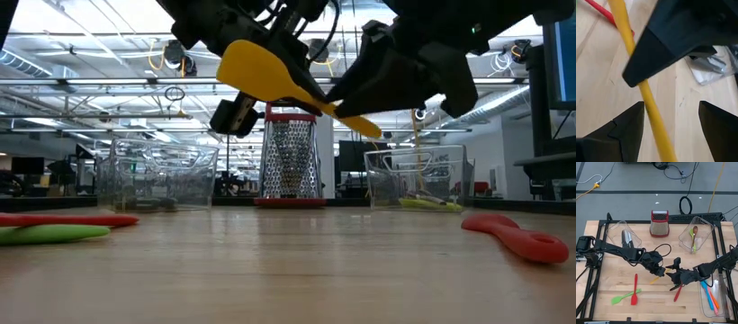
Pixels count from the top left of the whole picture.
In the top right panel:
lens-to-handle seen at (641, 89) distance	11 centimetres
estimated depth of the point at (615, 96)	23 centimetres
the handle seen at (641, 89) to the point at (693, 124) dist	24 centimetres
